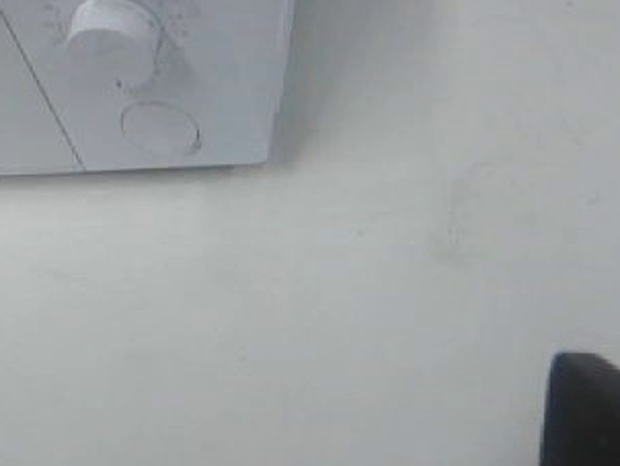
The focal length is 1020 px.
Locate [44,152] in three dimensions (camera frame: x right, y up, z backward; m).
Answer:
(-0.127, 0.038, -0.481)

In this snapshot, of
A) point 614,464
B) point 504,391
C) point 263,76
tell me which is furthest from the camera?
point 263,76

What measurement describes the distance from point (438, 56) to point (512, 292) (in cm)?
14.3

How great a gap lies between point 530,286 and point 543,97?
10.6cm

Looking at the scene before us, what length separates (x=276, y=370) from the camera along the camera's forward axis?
0.431 meters

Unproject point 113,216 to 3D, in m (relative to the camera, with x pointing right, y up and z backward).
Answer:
(-0.095, 0.008, -0.492)

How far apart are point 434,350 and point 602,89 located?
0.159m

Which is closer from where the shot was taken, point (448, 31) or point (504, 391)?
point (504, 391)

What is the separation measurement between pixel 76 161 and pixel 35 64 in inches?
2.67

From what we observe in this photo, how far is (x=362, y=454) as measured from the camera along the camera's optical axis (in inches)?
15.93

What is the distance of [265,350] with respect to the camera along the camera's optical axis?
0.438 metres

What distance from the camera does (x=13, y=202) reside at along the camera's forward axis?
20.00 inches

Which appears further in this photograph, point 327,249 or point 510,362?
point 327,249

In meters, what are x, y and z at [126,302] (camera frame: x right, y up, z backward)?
(-0.083, -0.031, -0.462)

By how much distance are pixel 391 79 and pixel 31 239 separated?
0.640 ft

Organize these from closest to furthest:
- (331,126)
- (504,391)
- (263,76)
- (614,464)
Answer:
1. (614,464)
2. (504,391)
3. (263,76)
4. (331,126)

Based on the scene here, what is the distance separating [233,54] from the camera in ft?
1.363

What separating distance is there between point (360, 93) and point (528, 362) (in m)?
0.167

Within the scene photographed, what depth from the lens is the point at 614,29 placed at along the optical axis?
0.513 metres

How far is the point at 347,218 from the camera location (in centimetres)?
47.0

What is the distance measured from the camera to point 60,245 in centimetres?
48.7

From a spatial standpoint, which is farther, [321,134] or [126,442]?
[321,134]

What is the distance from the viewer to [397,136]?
1.620 ft
